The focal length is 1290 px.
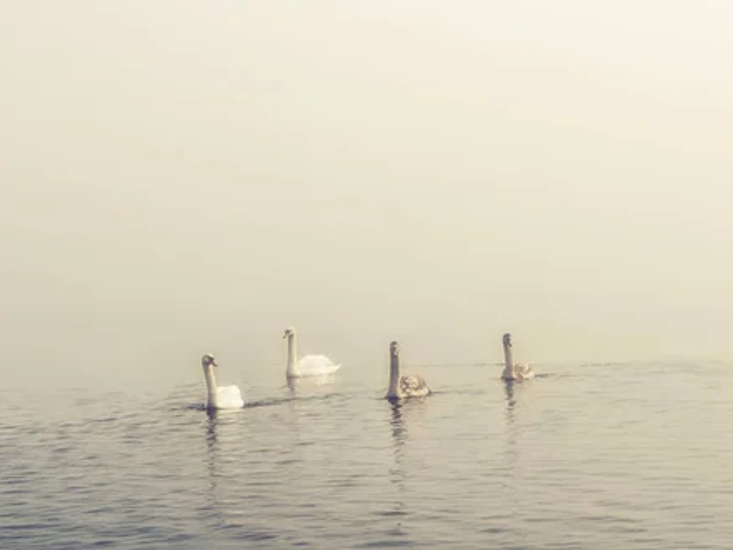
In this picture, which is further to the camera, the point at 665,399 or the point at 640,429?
the point at 665,399

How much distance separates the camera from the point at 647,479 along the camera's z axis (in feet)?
106

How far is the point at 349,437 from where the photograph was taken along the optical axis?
42.7 metres

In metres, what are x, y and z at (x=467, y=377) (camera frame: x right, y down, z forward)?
(5.21, 5.29, 66.63)

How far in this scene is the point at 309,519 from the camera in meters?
28.6

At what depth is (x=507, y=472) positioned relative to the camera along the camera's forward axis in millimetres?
34053

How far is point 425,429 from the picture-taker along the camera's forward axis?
44385mm

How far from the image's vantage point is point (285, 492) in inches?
1269

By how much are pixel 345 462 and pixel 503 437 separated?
6312 mm

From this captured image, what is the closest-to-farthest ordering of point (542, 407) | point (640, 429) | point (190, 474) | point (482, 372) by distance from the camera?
point (190, 474) < point (640, 429) < point (542, 407) < point (482, 372)

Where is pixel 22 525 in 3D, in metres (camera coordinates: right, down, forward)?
(-7.80, 5.68, 29.36)

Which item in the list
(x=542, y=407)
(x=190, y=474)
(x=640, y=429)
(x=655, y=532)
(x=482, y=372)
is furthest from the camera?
(x=482, y=372)

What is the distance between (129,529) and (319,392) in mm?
31595

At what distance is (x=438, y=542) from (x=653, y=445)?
1467 centimetres

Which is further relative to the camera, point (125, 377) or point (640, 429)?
point (125, 377)

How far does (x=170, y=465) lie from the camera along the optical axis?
37631 millimetres

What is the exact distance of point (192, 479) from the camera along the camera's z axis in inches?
1375

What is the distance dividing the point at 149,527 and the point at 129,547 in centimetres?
202

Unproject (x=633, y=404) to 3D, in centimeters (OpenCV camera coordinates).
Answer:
(1045, 505, 5032)

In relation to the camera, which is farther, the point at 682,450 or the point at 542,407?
the point at 542,407

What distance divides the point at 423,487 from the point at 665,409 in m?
18.6

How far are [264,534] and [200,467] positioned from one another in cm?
1019

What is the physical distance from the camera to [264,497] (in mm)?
31687
